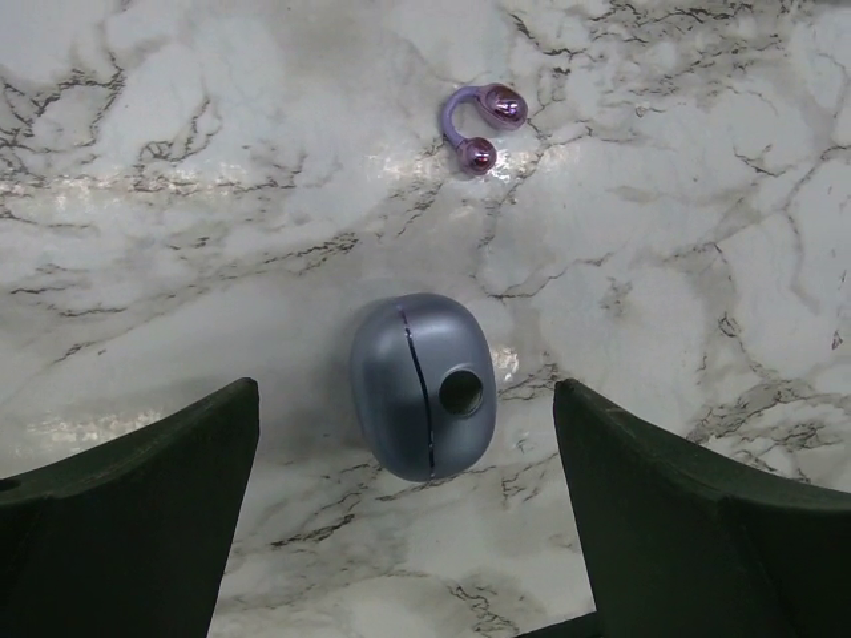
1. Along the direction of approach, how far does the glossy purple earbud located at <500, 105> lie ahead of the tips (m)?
It's 0.083 meters.
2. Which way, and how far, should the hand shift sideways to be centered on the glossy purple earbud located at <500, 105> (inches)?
Looks like 1.2 inches to the right.
